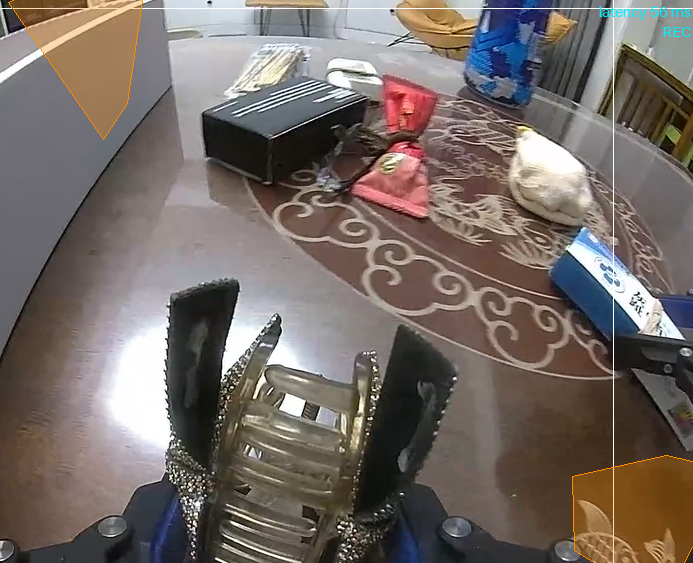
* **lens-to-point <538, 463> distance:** 5.3 inches
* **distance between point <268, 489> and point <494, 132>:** 14.2 inches
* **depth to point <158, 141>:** 9.8 inches
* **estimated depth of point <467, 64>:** 15.9 inches
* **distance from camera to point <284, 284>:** 6.8 inches
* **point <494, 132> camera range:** 13.3 inches
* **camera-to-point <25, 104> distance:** 5.0 inches
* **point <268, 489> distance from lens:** 3.1 inches
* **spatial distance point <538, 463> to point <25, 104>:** 10.9 inches
